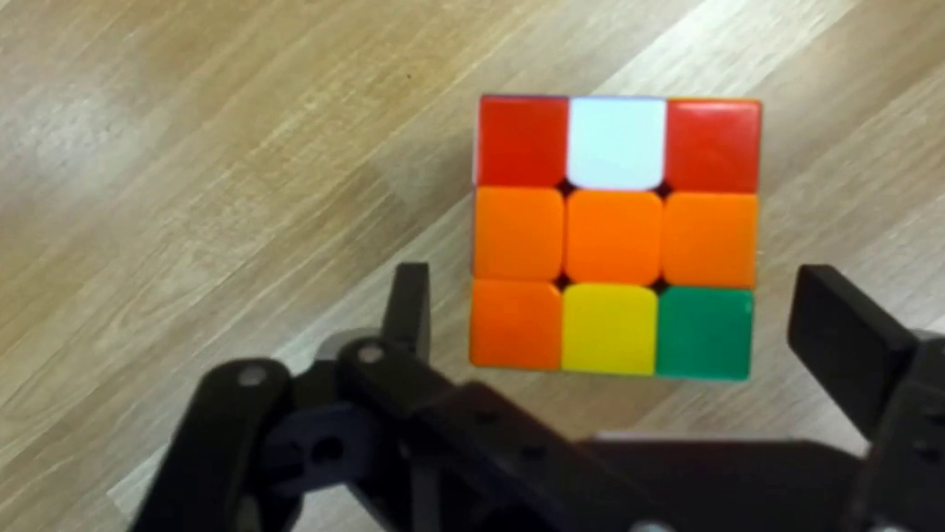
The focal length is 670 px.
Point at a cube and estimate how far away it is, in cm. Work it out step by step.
Location: (614, 236)
Edges: (473, 231), (754, 240)
Size in the image = √((754 - 473)² + (240 - 231)²) = 281 px
Real size ≈ 5.7 cm
Distance = focal length × real size / size in the image = 670 × 5.7 / 281 = 13.6 cm
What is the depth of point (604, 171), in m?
0.14
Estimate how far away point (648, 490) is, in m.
0.08
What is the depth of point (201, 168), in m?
0.20
